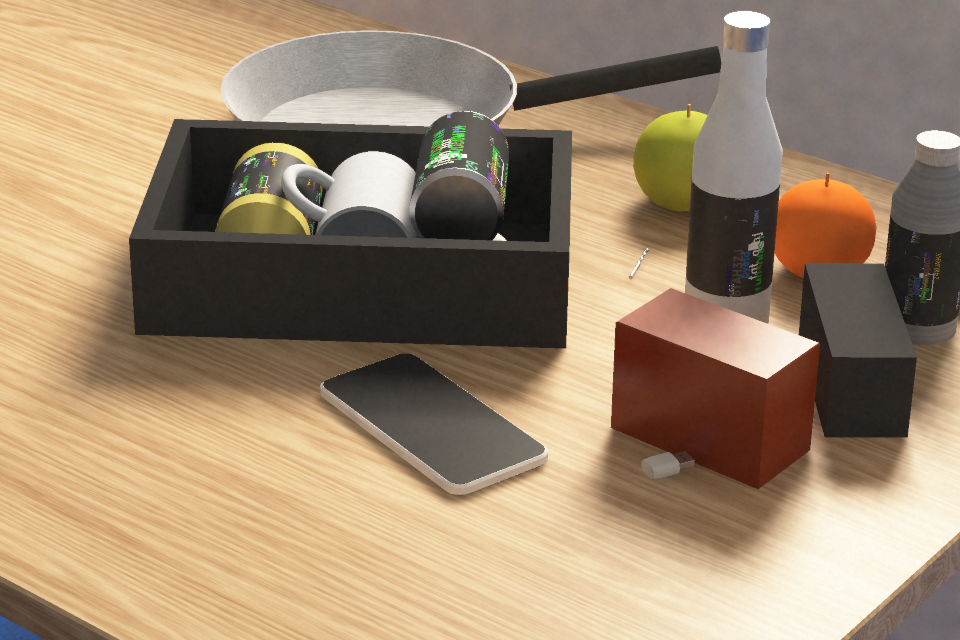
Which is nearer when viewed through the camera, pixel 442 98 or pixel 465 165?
pixel 465 165

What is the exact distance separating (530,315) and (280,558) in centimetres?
30.3

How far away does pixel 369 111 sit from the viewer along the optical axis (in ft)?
6.55

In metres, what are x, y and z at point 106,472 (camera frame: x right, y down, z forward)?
(-0.236, 0.096, 1.511)

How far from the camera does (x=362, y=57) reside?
204.3cm

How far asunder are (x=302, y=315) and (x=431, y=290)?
9.2 centimetres

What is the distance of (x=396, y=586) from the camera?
140.7 cm

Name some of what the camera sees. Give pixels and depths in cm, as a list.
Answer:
- bottle [736,180]: 160.0 cm
- USB stick [666,464]: 151.0 cm

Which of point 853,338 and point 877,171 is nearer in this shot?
point 853,338

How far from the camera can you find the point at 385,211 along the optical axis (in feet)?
5.46

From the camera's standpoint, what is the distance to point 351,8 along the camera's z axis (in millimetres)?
2510

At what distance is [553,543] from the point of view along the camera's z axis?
4.750 feet

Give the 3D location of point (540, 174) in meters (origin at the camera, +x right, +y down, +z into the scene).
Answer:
(0.045, -0.109, 1.800)

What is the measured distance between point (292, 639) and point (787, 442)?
35.3 cm

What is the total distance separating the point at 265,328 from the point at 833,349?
395mm

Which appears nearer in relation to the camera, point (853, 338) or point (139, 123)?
point (853, 338)

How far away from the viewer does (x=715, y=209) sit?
1615 millimetres

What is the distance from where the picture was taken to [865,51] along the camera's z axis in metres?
2.13
